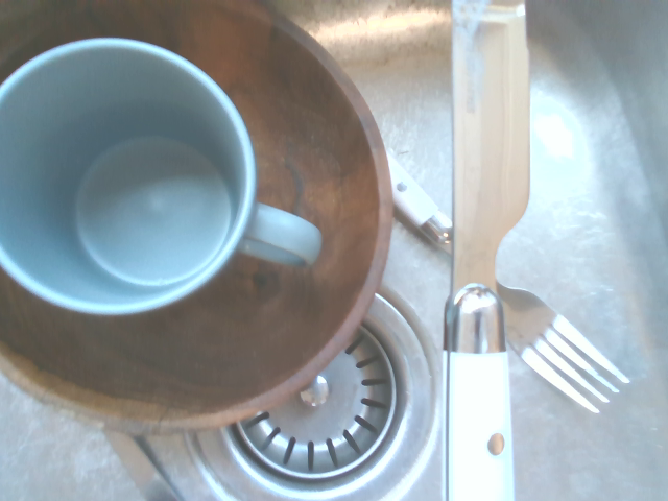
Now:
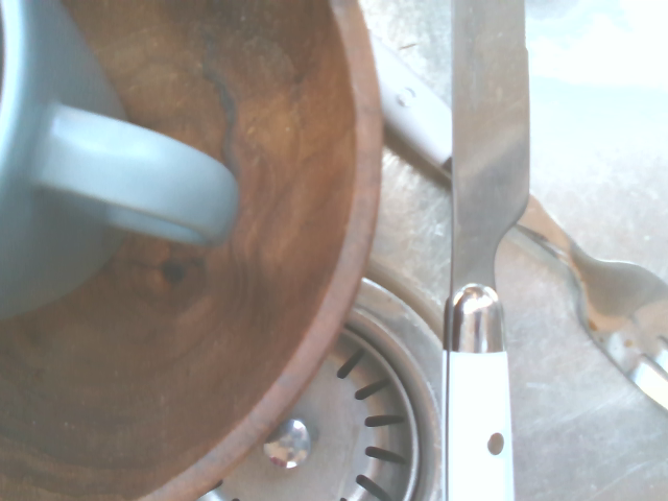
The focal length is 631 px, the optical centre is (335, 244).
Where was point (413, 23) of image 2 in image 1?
[407, 139]
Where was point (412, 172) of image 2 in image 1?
[402, 228]
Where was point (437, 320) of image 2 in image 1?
[413, 318]
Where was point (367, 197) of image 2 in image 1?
[383, 247]
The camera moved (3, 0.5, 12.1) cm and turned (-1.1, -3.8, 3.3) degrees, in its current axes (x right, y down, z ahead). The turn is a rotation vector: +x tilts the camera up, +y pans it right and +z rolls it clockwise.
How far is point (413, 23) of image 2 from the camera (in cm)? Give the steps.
Match in image 1: (407, 139)
Lens distortion: small
Corrected for the turn = (407, 139) rotated by (1.1, 3.8, -3.3) degrees = (443, 120)
Parallax in y = 120 - 23 = 97 px
Pixels from centre = 120 - 244 = -124 px
Depth = (focal length · move down - pixels from centre · move ahead) / parallax = (631 · 0.5 - (-124) · 12.1) / 97 = (315.5 - (-1500.4)) / 97 = 1815.9 / 97 = 18.7 cm
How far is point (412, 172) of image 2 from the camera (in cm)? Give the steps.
Match in image 1: (402, 228)
Lens distortion: small
Corrected for the turn = (402, 228) rotated by (1.1, 3.8, -3.3) degrees = (443, 211)
Parallax in y = 211 - 172 = 39 px
Pixels from centre = 211 - 244 = -33 px
Depth = (focal length · move down - pixels from centre · move ahead) / parallax = (631 · 0.5 - (-33) · 12.1) / 39 = (315.5 - (-399.3)) / 39 = 714.8 / 39 = 18.3 cm
